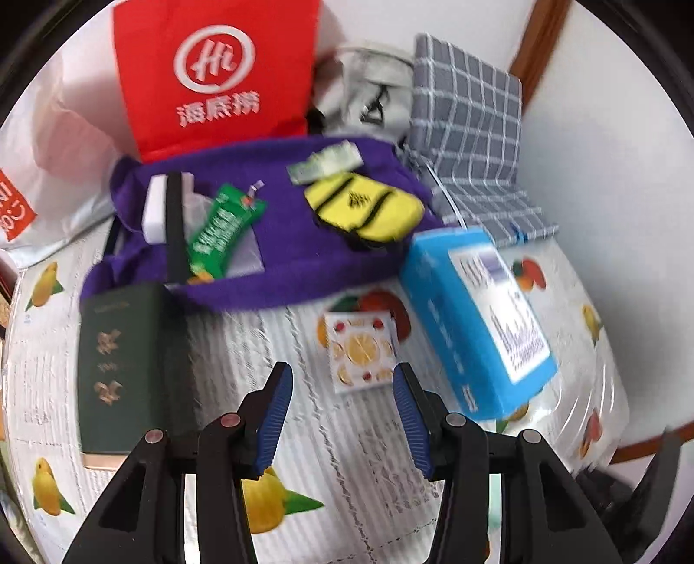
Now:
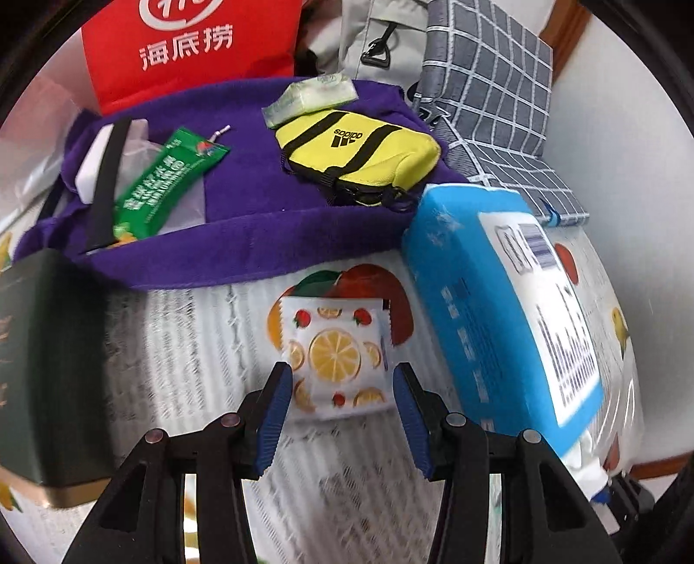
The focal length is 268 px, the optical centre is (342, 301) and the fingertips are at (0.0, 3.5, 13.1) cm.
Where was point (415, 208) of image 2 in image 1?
[407, 250]
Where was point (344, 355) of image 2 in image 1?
[368, 349]
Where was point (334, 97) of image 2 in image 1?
[346, 165]
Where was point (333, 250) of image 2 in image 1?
[355, 281]
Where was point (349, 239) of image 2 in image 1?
[365, 274]
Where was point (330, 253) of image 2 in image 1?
[353, 283]
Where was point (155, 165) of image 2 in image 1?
[211, 216]
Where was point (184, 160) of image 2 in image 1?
[234, 213]
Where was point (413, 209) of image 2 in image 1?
[406, 250]
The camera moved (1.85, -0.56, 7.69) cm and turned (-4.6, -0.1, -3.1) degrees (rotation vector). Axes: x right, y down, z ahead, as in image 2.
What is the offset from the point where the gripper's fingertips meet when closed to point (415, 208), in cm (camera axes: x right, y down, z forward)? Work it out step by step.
Same point in image 1: (407, 250)
Lens distortion: too large to triangulate
Depth ≈ 13.9 cm
Right of the camera ≈ 4.1 cm
Down from the camera ≈ -5.2 cm
From the fingertips = (right, down, depth) − fingertips = (4.1, -5.2, 13.9) − (0.0, 3.5, 13.1) = (4.1, -8.7, 0.8) cm
Would closing now pinch that exact spot? no
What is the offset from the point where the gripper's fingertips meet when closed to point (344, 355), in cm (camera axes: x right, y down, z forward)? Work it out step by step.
Same point in image 1: (368, 349)
Lens distortion: small
With the camera's turn undone = (368, 349) rotated by (4.6, 0.1, 3.1) degrees = (366, 328)
Parallax in y = 328 − 355 = -27 px
Pixels from centre = 328 − 301 = 27 px
Depth = (focal length × move down − pixels from centre × move ahead) ÷ parallax = (268 × (-0.56) − 27 × 7.69) ÷ (-27) = (-150.08 − 207.63) ÷ (-27) = -357.71 ÷ (-27) = 13.2 cm
Right of the camera = (x − centre x) × depth ÷ focal length = (344 − 342) × 13.2 ÷ 268 = 0.1 cm
Down from the camera = (y − centre y) × depth ÷ focal length = (355 − 301) × 13.2 ÷ 268 = 2.7 cm
From the fingertips = (right, down, depth) − fingertips = (0.1, 2.7, 13.2) − (0.0, 3.5, 13.1) = (0.1, -0.8, 0.1) cm
Would closing now pinch that exact spot? yes
